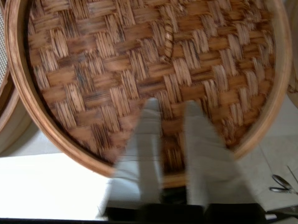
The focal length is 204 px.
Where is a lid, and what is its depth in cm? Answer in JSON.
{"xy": [148, 62], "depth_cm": 18.9}
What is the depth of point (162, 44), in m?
0.190
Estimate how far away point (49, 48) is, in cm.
18.1
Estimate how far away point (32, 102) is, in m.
0.172
